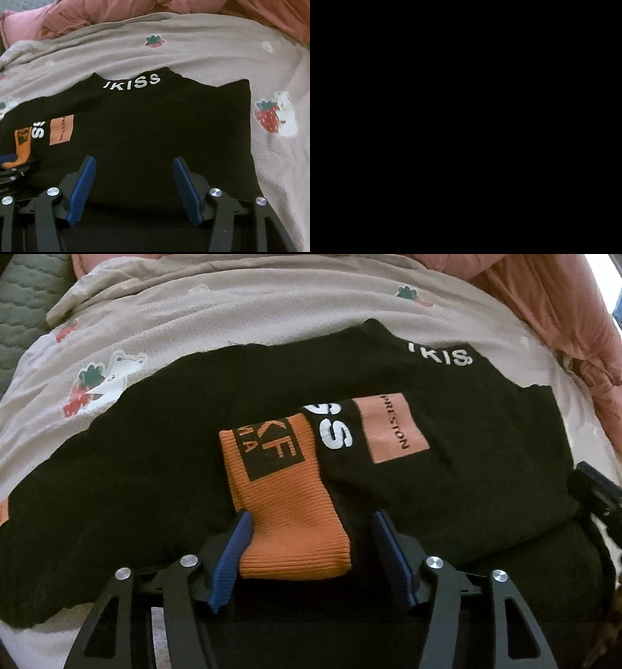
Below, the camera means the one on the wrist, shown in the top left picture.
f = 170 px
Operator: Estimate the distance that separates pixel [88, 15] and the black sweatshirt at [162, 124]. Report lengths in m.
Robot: 0.438 m.
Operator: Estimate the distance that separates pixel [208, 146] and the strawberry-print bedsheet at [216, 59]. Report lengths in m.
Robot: 0.191 m.
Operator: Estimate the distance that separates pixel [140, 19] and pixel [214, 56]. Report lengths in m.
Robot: 0.255 m.
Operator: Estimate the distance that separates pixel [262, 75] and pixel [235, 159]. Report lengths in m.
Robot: 0.195 m.
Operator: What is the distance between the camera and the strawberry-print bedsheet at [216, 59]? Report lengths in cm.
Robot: 27.7 cm.
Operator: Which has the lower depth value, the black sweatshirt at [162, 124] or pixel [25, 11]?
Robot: The black sweatshirt at [162, 124].
